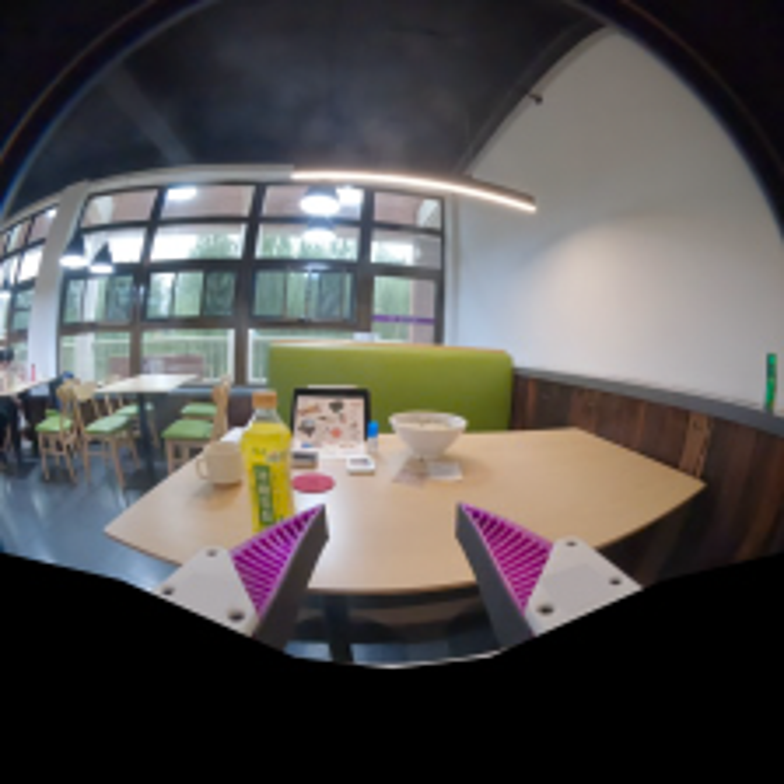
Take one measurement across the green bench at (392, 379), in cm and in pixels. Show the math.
Actual span ≈ 34.4 cm
Endpoints: (392, 344), (392, 411)
Span in the image = 411 − 344 = 67 px
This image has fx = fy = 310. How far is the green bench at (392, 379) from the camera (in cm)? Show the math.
Distance from the camera = focal length × actual span ÷ span in the image = 310 × 34.4 ÷ 67 = 159.2 cm
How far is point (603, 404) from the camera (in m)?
1.00
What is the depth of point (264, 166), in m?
2.58
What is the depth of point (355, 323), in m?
3.33
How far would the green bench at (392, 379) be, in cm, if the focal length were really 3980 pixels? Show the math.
Distance from the camera = focal length × actual span ÷ span in the image = 3980 × 34.4 ÷ 67 = 2043.5 cm
